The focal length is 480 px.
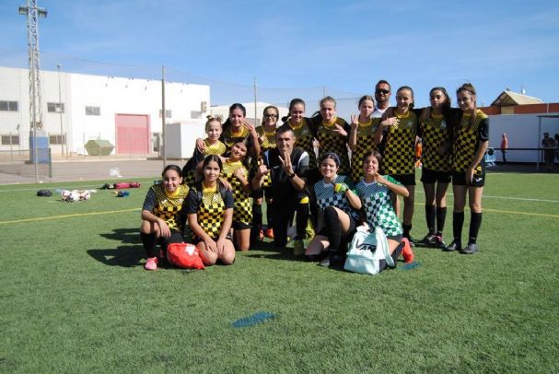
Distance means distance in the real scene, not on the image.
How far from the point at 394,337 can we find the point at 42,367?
6.80 ft

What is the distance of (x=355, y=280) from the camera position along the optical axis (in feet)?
14.2

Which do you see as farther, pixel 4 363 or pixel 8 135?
pixel 8 135

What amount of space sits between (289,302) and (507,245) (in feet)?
10.9

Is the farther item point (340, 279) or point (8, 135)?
point (8, 135)

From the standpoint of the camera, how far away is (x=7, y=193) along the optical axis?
1163cm

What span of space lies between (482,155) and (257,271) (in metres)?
2.68

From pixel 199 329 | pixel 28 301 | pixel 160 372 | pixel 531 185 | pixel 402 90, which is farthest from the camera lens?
pixel 531 185

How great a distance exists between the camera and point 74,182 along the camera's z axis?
14.8 m

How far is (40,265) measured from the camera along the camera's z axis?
4.86 meters

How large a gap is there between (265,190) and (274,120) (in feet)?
2.96

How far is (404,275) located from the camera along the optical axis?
4.46m

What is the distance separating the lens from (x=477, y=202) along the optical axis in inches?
213

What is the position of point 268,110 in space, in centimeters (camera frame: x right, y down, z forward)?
(-14, -98, 613)

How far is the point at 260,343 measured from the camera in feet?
9.69

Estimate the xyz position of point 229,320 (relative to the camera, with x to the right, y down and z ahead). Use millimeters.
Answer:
(-347, 928, 3354)

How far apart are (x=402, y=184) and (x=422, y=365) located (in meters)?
3.23

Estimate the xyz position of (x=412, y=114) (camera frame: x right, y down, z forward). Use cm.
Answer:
(154, -84, 561)

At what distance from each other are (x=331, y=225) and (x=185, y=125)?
102 feet

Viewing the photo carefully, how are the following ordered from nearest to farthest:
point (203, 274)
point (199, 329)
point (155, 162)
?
point (199, 329), point (203, 274), point (155, 162)

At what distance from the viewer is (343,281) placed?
14.1ft

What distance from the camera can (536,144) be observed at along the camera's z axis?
80.7 ft

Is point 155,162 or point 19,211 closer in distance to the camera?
point 19,211
